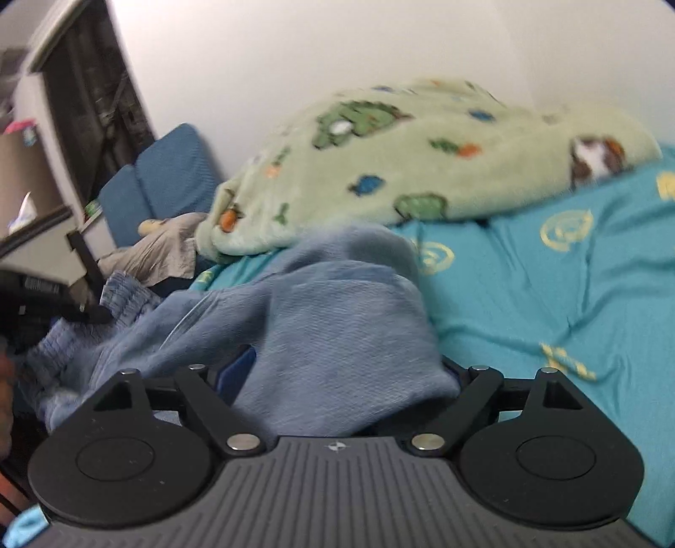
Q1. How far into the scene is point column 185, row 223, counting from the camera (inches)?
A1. 34.5

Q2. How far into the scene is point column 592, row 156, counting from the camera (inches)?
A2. 11.3

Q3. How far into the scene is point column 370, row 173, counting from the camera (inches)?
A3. 18.7

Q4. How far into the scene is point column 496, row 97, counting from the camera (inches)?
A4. 34.8

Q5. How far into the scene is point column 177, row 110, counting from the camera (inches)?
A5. 41.3

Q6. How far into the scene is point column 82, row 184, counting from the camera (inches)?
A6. 52.7

